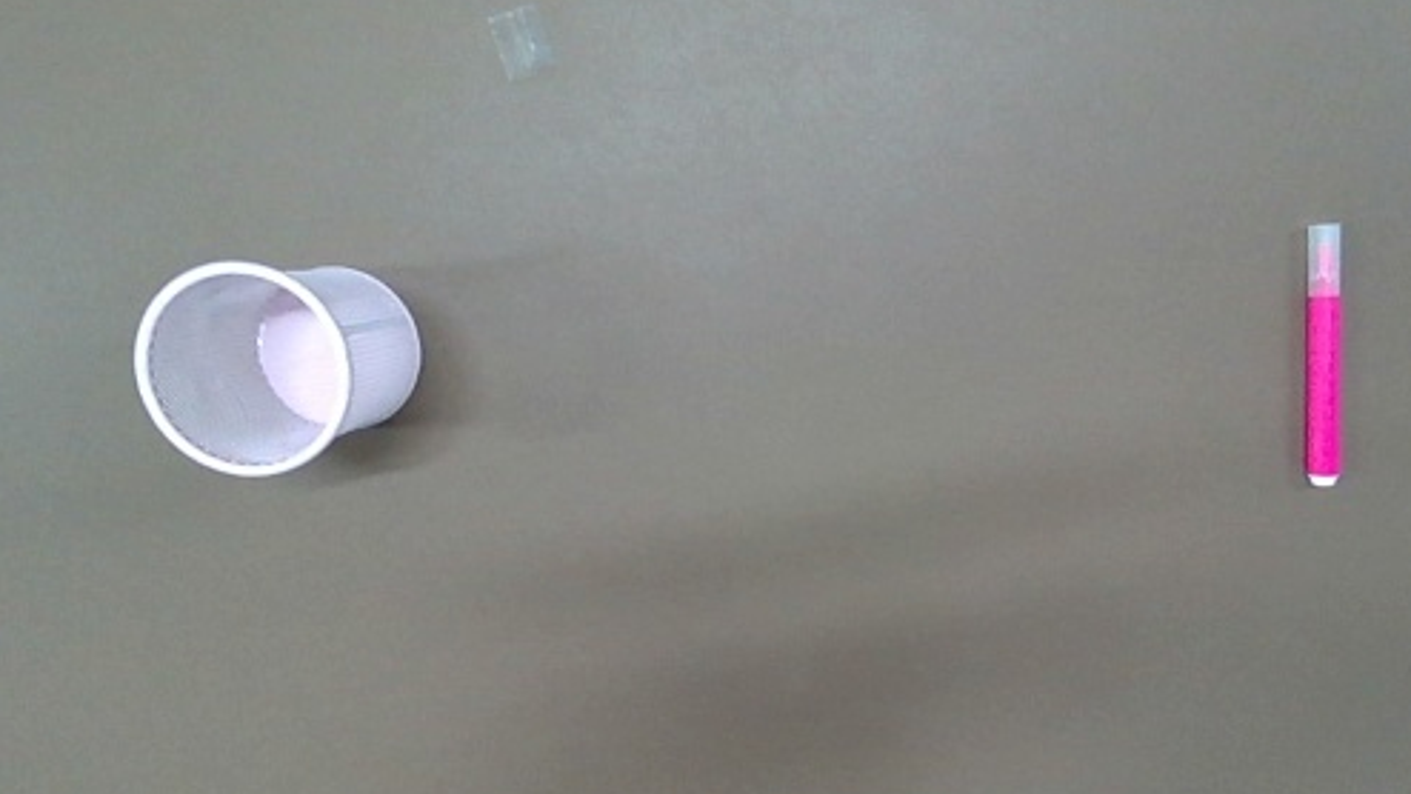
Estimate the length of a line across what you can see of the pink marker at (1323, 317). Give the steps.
Real size ≈ 13.2 cm
Endpoints: (1323, 224), (1323, 486)
Size in pixels = 486 − 224 = 262 px
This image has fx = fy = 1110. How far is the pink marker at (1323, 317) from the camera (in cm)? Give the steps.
Depth = focal length × real size ÷ size in pixels = 1110 × 13.2 ÷ 262 = 55.9 cm
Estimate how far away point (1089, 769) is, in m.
0.60
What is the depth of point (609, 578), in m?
0.58
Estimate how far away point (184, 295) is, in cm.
45.7
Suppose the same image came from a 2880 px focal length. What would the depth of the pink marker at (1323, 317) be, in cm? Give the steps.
Depth = focal length × real size ÷ size in pixels = 2880 × 13.2 ÷ 262 = 145.1 cm
